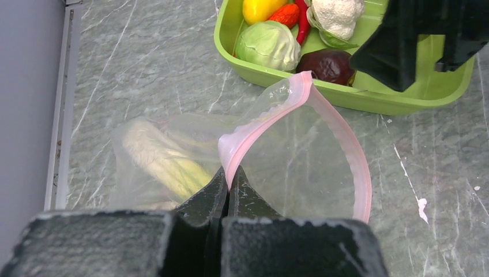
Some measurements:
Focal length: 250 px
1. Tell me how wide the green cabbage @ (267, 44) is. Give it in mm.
92 millimeters
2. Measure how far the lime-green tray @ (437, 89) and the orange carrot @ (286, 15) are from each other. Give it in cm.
25.9 centimeters
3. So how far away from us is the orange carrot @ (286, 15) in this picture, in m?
0.425 meters
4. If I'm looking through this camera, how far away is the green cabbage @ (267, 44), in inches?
13.4 inches
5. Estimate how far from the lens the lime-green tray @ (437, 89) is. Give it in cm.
35.7 centimeters
